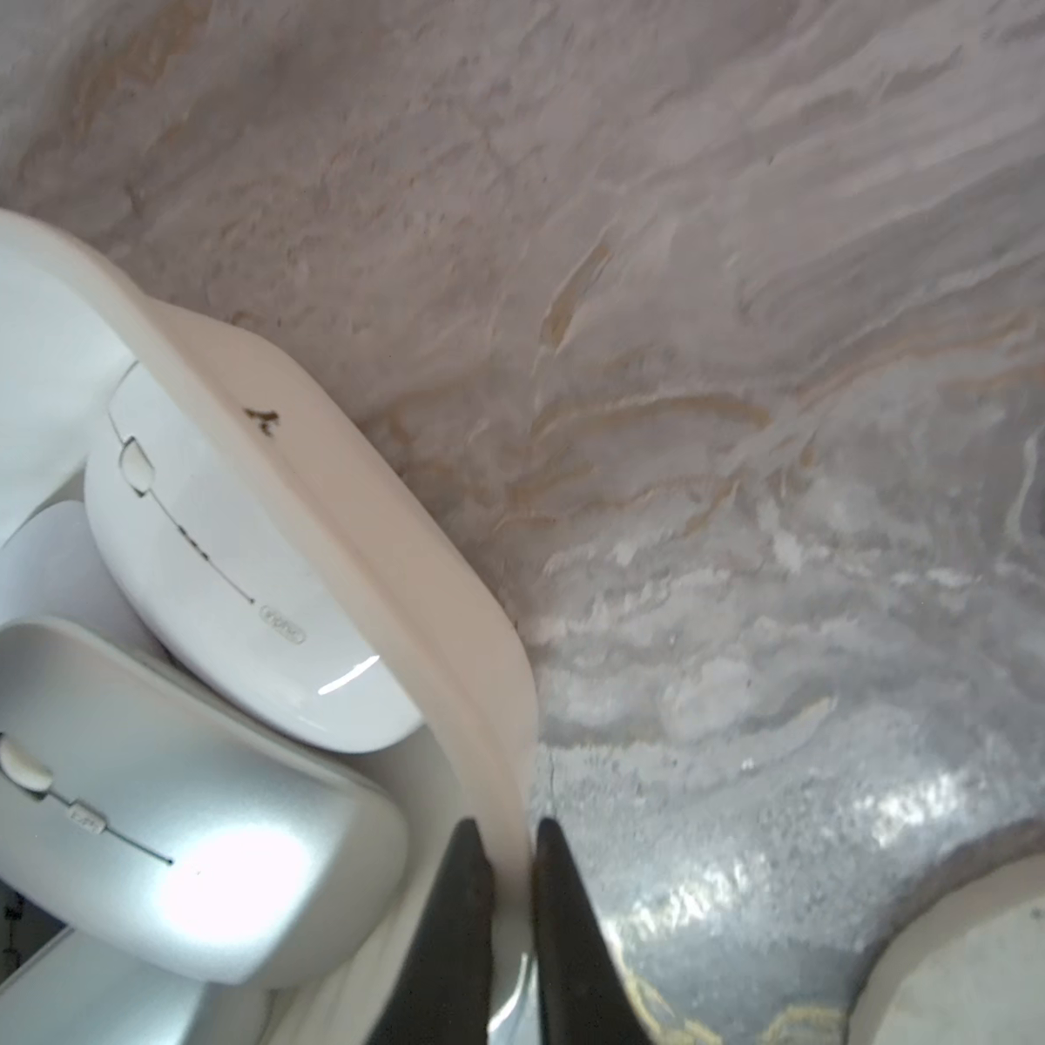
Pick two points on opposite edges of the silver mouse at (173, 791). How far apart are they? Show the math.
Actual size: about 5.4 cm
Opposite edges: (91, 935), (222, 706)
Size in pixels = sqrt((222 - 91)^2 + (935 - 706)^2) = 264 px
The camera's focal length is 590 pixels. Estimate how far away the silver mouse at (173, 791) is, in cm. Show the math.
Distance = focal length * actual size / size in pixels = 590 * 5.4 / 264 = 12.1 cm
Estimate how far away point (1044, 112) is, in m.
0.108
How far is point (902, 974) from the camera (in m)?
0.130
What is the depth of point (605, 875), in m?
0.153
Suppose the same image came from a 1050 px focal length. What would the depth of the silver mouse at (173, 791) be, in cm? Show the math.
Distance = focal length * actual size / size in pixels = 1050 * 5.4 / 264 = 21.5 cm
